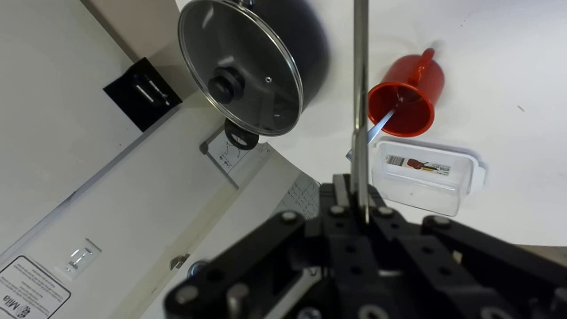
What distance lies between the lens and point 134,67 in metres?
1.189

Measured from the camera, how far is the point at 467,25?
390 mm

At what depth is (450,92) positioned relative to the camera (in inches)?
18.04

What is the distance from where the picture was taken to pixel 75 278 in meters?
1.058

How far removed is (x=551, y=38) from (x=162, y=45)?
50.86 inches

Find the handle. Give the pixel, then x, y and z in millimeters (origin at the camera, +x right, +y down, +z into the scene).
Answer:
[361, 89], at (34, -30, 141)

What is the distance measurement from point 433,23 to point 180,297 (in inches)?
17.39

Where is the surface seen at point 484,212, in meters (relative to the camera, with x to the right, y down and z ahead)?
(0.358, 0.094, 0.577)

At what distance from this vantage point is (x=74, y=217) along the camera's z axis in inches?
42.32

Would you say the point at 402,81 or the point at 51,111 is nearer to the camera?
the point at 402,81

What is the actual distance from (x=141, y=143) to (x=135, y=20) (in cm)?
48.3

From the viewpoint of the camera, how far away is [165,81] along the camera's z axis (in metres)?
1.257

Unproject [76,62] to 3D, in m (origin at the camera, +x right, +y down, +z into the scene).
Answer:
(-0.716, -0.336, 1.128)

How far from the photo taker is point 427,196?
1.706 feet

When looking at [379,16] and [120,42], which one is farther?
[120,42]

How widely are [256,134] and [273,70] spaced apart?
0.171 meters

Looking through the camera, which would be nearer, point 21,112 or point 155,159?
point 21,112

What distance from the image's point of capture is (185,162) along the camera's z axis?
1343 mm
